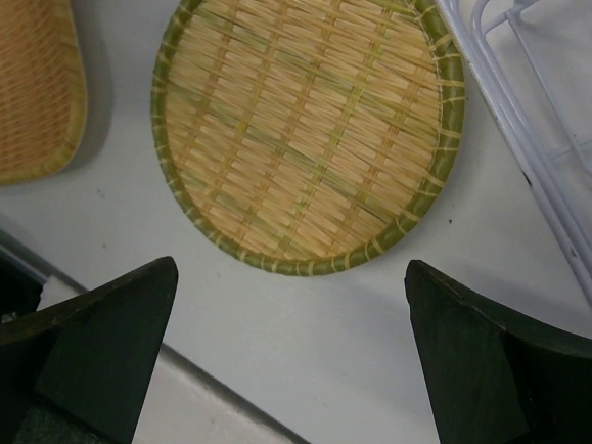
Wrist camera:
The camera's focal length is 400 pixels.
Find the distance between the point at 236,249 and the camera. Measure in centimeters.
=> 23.8cm.
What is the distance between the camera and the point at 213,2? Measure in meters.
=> 0.217m.
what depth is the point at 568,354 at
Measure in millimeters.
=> 64mm.
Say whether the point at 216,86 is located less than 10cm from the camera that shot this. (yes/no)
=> No.
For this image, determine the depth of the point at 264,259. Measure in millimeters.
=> 231mm.
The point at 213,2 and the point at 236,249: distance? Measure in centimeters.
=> 13.7cm.
